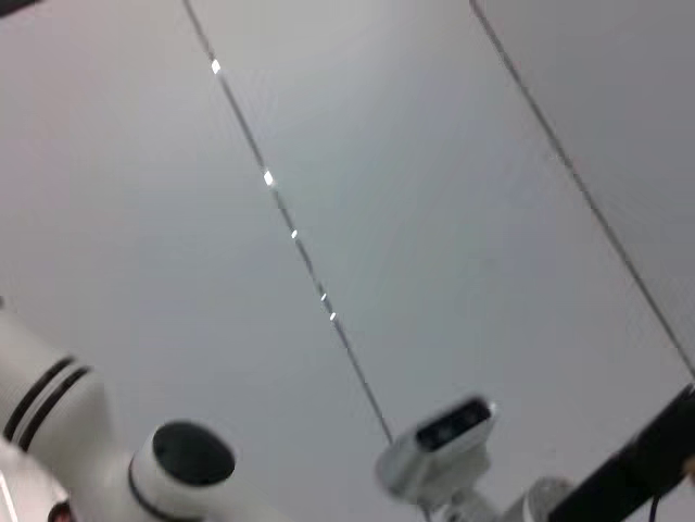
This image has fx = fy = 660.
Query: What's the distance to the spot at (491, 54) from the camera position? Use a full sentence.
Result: The depth of the spot at (491, 54) is 1021 millimetres.
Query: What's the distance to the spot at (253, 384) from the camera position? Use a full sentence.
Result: The depth of the spot at (253, 384) is 866 millimetres.
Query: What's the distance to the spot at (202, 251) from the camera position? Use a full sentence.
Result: The depth of the spot at (202, 251) is 901 millimetres.
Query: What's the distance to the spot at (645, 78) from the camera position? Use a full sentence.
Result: The depth of the spot at (645, 78) is 947 millimetres.
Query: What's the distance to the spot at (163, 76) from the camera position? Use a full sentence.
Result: The depth of the spot at (163, 76) is 958 millimetres.
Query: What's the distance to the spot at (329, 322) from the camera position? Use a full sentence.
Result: The depth of the spot at (329, 322) is 888 millimetres.
